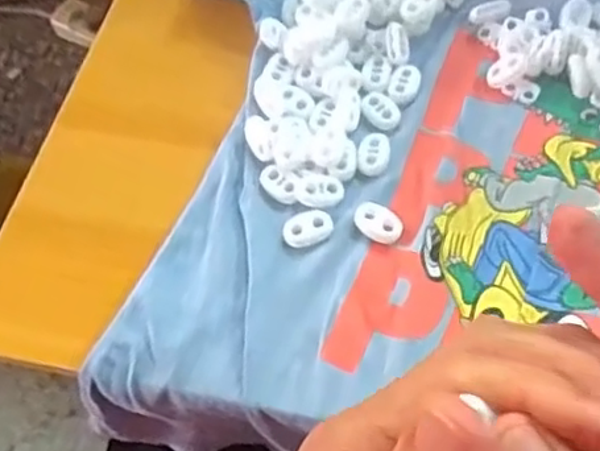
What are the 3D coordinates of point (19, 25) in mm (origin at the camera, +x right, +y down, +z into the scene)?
(-412, -296, 1197)

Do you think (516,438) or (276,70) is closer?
(516,438)

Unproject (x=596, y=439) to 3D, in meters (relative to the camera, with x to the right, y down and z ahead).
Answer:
(0.071, 0.051, 0.180)

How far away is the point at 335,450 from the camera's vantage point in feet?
0.679

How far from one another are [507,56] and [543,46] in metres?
0.019

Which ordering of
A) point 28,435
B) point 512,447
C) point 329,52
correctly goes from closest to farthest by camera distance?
1. point 512,447
2. point 329,52
3. point 28,435

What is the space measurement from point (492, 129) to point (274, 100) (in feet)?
0.357

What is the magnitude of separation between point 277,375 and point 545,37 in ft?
0.699

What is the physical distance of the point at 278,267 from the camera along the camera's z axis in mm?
350

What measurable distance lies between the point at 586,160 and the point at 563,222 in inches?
6.12

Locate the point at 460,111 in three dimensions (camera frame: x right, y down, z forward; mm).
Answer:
(80, -57, 380)

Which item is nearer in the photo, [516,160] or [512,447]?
[512,447]

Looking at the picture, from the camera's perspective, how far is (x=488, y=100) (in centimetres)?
38.1

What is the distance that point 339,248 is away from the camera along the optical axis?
0.352 m

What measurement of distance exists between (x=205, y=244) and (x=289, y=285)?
1.81 inches

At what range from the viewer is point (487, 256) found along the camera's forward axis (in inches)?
13.49

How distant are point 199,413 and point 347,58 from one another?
187 mm

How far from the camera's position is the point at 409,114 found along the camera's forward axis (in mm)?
381

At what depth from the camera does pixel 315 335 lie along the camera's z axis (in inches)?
13.16

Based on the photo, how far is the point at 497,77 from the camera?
0.380 m

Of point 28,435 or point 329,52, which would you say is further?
point 28,435

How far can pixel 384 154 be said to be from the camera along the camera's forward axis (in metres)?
0.370

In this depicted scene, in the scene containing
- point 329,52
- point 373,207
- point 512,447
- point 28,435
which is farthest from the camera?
point 28,435
